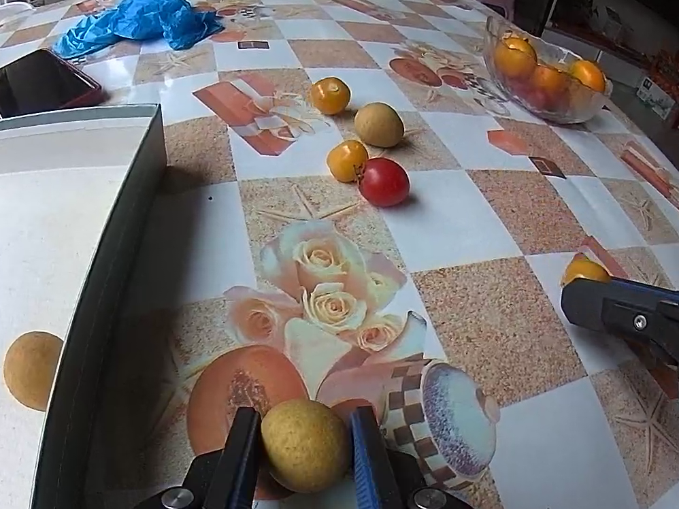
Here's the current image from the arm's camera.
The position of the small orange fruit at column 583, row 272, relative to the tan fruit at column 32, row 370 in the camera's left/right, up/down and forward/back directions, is 201 mm right, 34 mm up and 42 mm forward.
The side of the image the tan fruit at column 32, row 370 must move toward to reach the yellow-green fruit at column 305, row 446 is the right.
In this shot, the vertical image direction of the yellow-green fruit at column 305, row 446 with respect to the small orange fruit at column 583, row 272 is down.
